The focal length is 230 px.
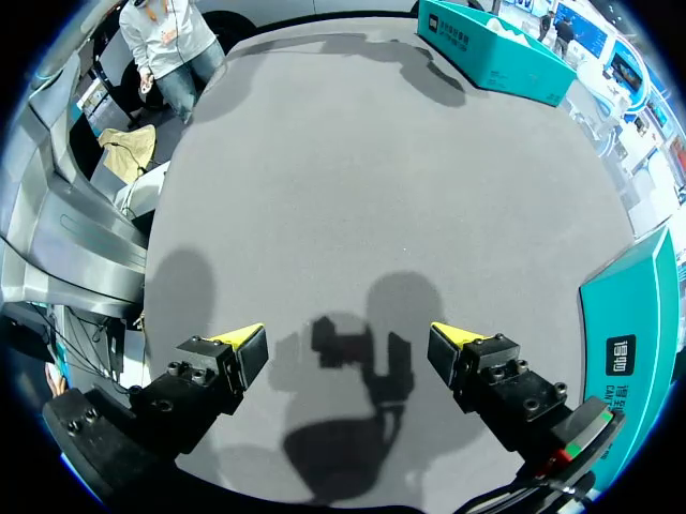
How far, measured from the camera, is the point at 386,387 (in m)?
0.18

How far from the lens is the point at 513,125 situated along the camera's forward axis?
28.4 cm

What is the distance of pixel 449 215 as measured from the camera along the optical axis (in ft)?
0.77

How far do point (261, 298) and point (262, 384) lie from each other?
93 mm

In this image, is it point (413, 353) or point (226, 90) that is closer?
point (413, 353)

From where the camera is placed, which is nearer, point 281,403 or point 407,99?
point 281,403

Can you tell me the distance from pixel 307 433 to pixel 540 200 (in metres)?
0.41

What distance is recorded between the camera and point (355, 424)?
6.70 inches

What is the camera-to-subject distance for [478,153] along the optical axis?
0.26 meters

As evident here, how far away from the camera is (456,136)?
0.28 metres

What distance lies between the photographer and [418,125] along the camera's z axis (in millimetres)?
285

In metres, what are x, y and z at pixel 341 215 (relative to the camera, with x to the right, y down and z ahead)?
(-0.007, -0.033, 0.244)

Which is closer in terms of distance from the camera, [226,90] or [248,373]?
[248,373]

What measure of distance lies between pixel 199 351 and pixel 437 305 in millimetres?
202

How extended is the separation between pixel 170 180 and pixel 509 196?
1.714 feet

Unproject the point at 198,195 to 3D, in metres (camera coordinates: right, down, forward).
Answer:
(-0.216, -0.074, 0.273)

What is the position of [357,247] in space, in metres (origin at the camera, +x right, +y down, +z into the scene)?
(0.010, 0.001, 0.231)

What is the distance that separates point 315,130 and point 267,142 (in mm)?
73

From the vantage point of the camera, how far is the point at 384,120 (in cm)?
29.1

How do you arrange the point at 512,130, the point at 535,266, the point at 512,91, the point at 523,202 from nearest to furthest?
1. the point at 535,266
2. the point at 523,202
3. the point at 512,130
4. the point at 512,91

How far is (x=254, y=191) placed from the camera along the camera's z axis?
0.27m

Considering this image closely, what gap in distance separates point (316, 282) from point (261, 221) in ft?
0.33

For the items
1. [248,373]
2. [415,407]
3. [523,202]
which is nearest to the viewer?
[248,373]
